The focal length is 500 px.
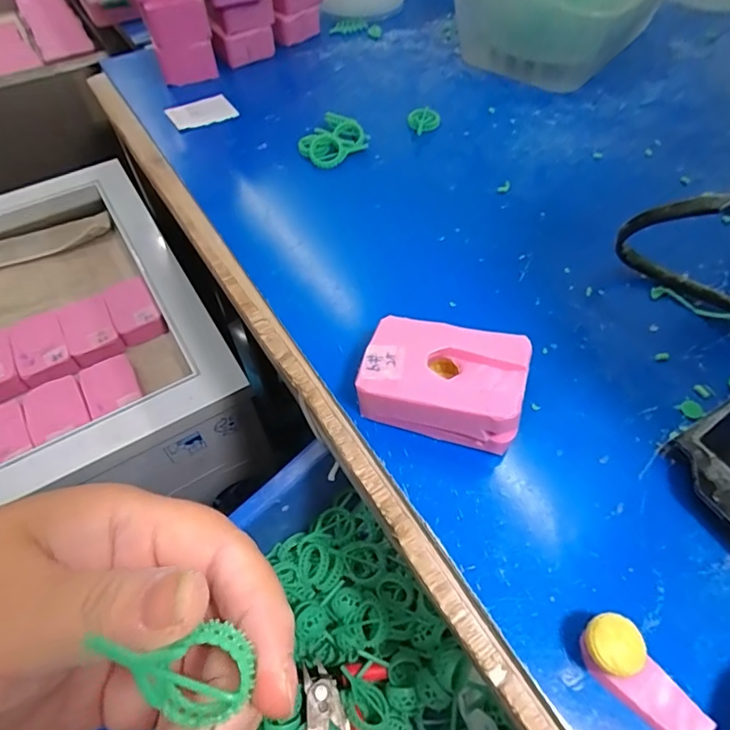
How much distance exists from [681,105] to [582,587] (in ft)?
1.30

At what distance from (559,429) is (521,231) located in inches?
5.49

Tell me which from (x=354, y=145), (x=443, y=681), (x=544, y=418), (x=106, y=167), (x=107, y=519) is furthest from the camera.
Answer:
(x=106, y=167)

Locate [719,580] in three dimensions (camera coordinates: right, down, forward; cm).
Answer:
(13.6, 8.3, 19.1)

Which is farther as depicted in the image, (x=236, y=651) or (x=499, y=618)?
(x=499, y=618)

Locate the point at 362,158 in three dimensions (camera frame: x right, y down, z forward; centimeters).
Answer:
(-0.2, -14.7, 35.5)

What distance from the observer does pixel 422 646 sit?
0.29 metres

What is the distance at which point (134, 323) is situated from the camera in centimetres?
49.7

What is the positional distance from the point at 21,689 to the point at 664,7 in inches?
26.20

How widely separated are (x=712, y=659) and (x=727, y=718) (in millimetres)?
17

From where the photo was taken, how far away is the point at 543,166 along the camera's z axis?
0.35m

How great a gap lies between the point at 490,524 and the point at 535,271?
0.507 feet

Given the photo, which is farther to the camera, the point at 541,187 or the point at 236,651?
the point at 541,187

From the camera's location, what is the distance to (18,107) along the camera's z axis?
0.65 m

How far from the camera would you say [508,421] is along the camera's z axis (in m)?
0.20

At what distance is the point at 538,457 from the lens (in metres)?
0.22

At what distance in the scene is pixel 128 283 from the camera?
52.8 centimetres

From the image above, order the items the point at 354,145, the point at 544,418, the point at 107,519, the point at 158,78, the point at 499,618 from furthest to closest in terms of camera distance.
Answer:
the point at 158,78, the point at 354,145, the point at 544,418, the point at 499,618, the point at 107,519

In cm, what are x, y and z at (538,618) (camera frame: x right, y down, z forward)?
(6.4, 9.4, 18.4)

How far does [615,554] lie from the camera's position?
0.644ft

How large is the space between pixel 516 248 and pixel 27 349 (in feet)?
1.47

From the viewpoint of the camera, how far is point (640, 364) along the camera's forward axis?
0.821 feet

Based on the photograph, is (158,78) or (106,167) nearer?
(158,78)
